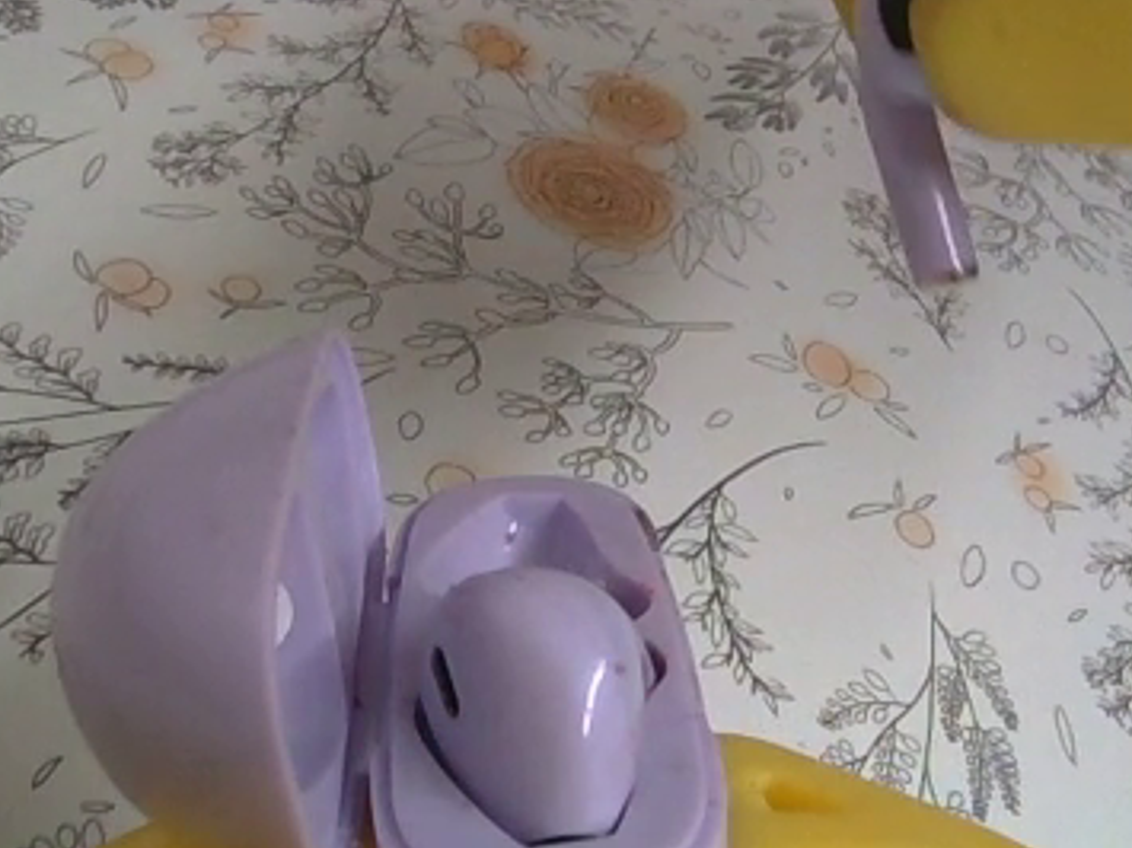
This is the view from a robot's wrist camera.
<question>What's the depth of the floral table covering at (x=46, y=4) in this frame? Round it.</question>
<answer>0.27 metres</answer>
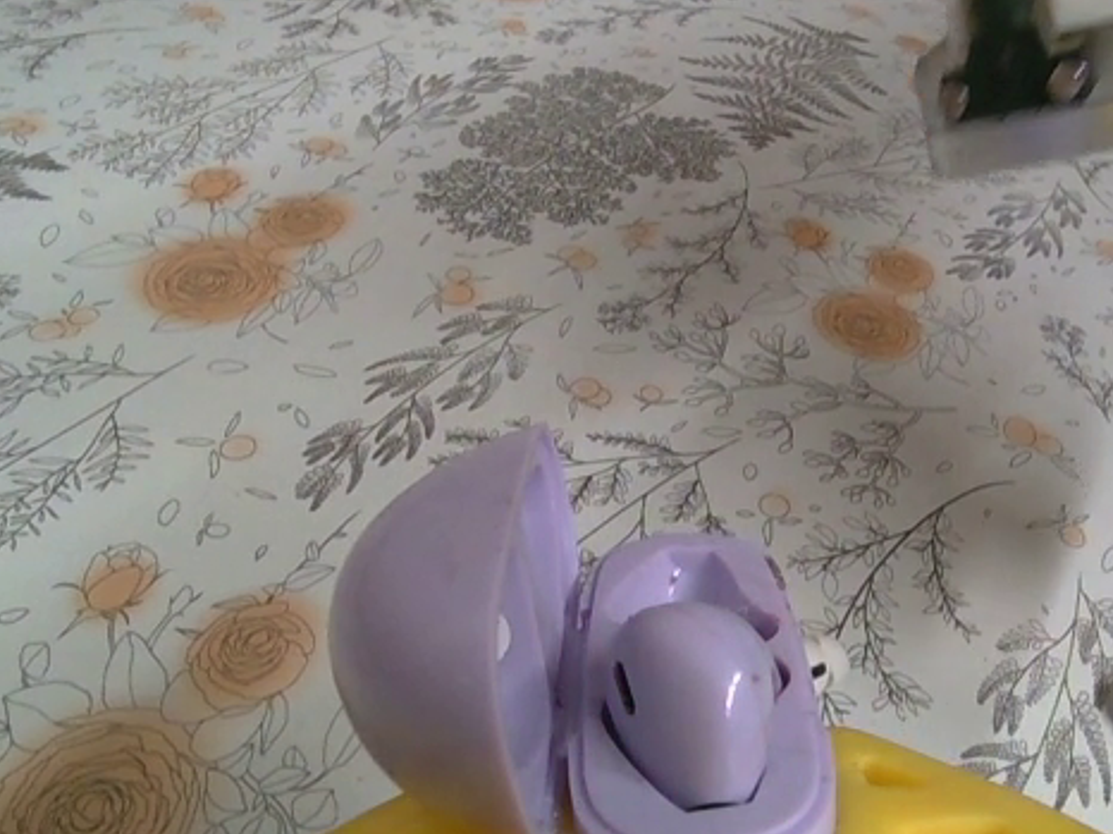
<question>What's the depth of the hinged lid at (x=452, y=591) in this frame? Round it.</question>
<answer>0.06 metres</answer>
